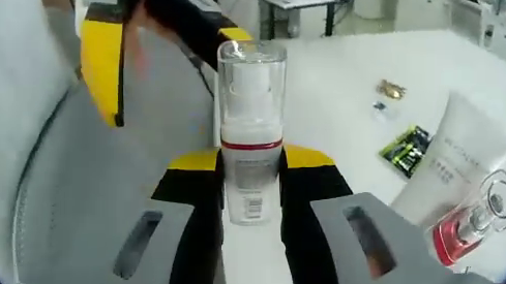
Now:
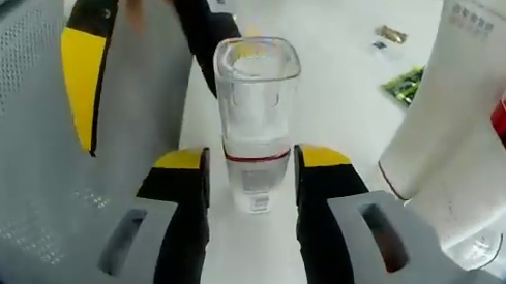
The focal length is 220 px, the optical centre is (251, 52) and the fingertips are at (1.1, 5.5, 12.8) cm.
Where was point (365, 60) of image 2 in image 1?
[366, 123]
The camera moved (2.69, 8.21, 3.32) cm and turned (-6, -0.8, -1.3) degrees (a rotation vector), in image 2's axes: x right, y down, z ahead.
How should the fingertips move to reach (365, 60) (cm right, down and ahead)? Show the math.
Same point in image 1: (366, 123)
Lens distortion: too large to triangulate
Estimated depth ≈ 29.7 cm
Right of the camera ≈ 17.1 cm
Down from the camera ≈ 1.2 cm
From the fingertips = (right, down, depth) − fingertips = (17.1, 1.2, 29.7) − (1.1, 5.5, 12.8) = (16.0, -4.3, 16.9) cm
Between the fingers? no
